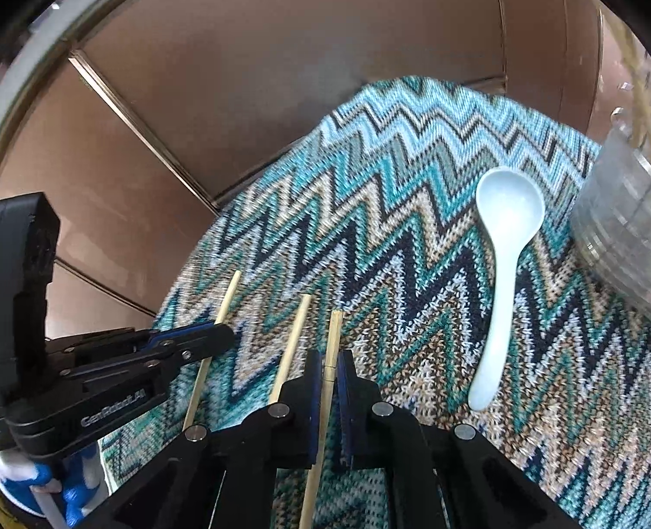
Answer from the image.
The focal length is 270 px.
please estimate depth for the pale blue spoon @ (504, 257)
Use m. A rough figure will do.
0.13

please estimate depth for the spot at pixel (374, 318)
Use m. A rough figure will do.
0.15

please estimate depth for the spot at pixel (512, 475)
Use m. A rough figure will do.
0.04

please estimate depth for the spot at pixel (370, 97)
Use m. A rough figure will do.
0.28

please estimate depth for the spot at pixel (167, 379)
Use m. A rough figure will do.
0.10

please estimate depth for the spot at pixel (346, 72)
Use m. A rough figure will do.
0.28

